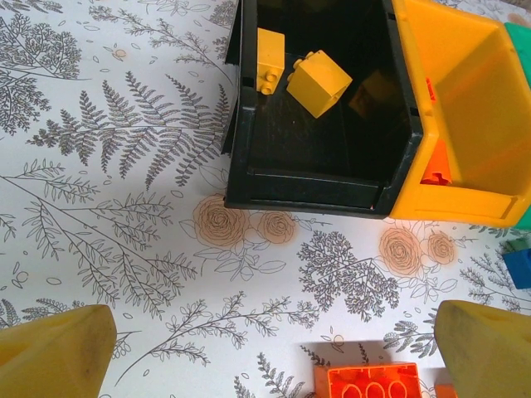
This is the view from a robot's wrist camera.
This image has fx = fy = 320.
Aligning the TCP with the black bin at pixel column 342, row 162 requires a shift to the right.
Aligning the TCP with the yellow-orange bin at pixel column 474, row 99 requires a shift to the right.
Aligning the TCP with the yellow-orange lego at pixel column 318, row 83 requires a shift to the right.
The fingertips would draw level with the yellow-orange lego at pixel column 318, row 83 after a forward move of 206 mm.
The yellow-orange bin at pixel column 474, row 99 is at a depth of 301 mm.
